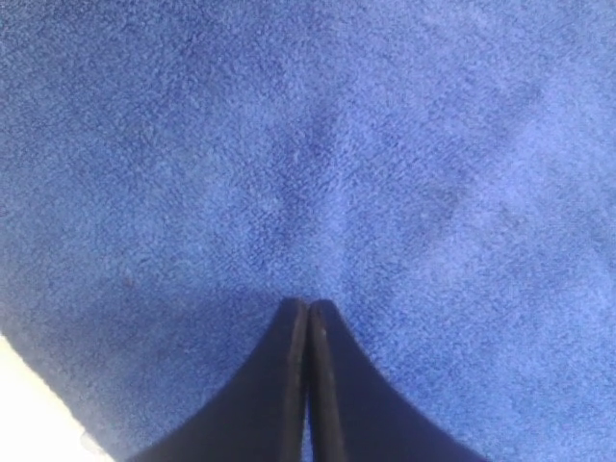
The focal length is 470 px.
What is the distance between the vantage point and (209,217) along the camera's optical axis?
12.2 centimetres

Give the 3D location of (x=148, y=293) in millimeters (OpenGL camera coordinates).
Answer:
(-40, -21, -120)

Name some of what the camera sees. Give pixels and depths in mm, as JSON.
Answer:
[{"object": "towel", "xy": [115, 337], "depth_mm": 120}]

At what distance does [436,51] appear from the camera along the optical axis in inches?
4.93

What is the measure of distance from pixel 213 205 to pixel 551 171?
0.089 meters

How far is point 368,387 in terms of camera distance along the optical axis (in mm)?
79

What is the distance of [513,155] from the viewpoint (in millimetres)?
127

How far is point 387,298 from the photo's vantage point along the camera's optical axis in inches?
4.89

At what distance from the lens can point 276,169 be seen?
0.403ft

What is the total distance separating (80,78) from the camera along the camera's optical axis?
122 mm

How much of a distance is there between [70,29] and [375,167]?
3.38 inches

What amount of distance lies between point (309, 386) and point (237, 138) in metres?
0.063

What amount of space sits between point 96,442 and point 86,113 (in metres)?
0.083

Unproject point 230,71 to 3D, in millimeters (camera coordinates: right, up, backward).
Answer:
(-20, 36, -124)

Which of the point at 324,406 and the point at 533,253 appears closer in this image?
the point at 324,406

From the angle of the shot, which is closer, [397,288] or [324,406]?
[324,406]

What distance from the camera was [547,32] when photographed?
0.125 meters
